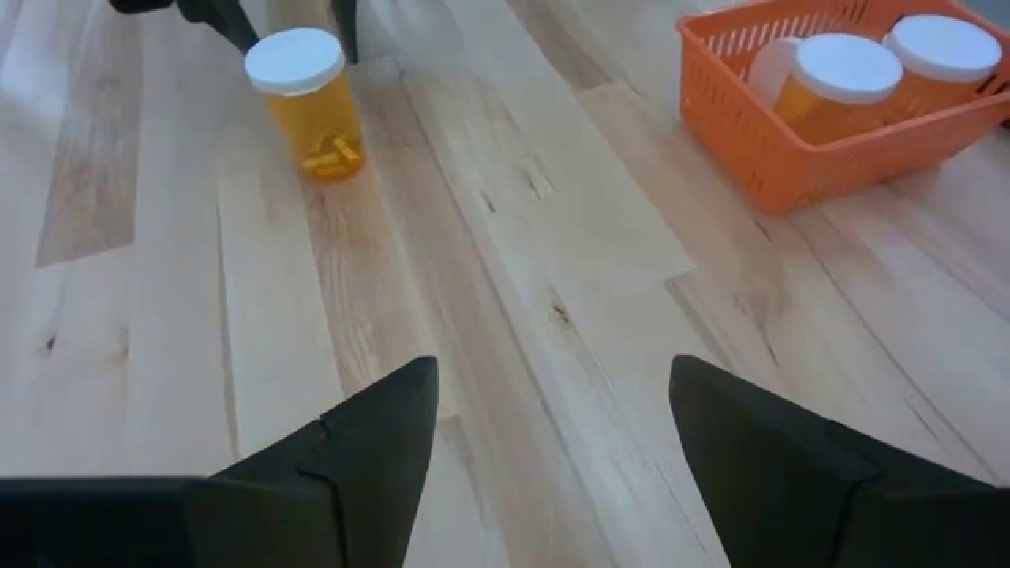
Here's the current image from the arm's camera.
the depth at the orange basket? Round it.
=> about 9 inches
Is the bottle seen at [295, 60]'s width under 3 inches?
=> yes
